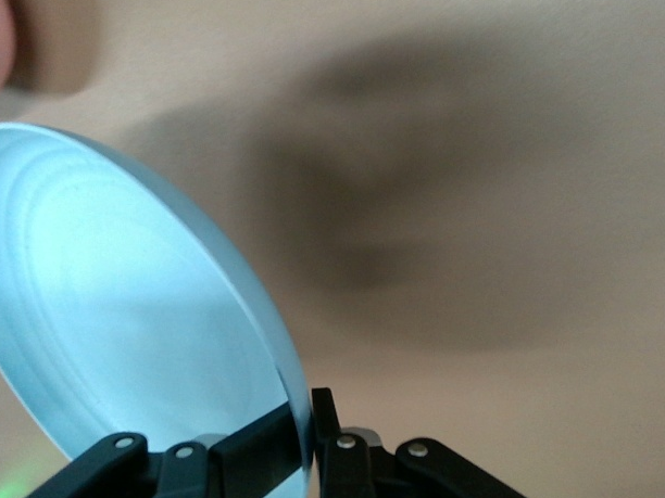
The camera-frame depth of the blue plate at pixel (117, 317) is 8.0 in.
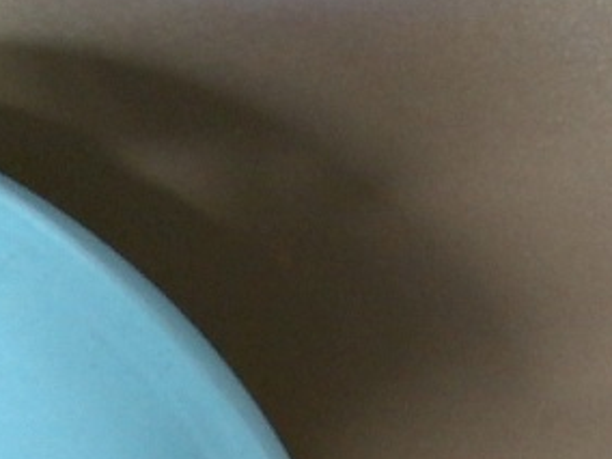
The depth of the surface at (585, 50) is 5.5 in.
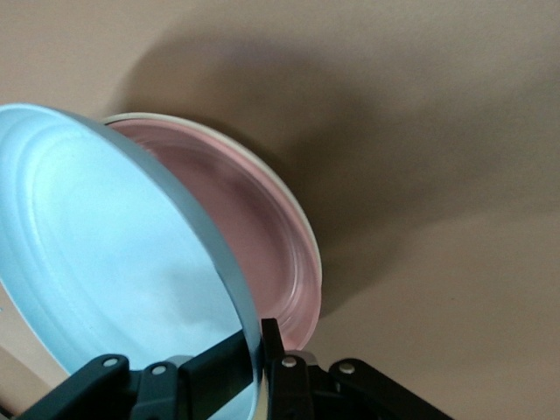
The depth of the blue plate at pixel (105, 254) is 7.7 in.
